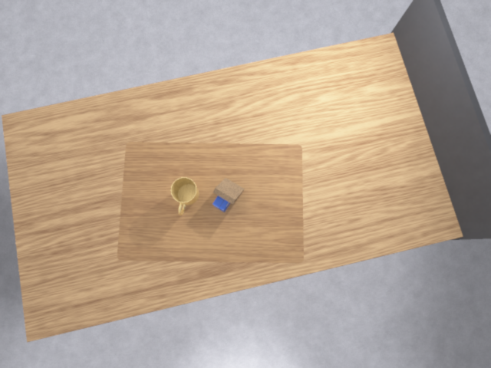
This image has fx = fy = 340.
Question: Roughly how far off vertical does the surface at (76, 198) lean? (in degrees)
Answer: 90

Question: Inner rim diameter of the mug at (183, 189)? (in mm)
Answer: 81

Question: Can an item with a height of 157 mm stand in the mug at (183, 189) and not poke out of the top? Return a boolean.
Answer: false

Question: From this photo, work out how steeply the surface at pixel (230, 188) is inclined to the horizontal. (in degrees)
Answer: 54

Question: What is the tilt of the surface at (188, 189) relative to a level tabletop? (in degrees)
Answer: 0

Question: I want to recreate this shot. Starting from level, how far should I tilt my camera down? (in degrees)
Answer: 80

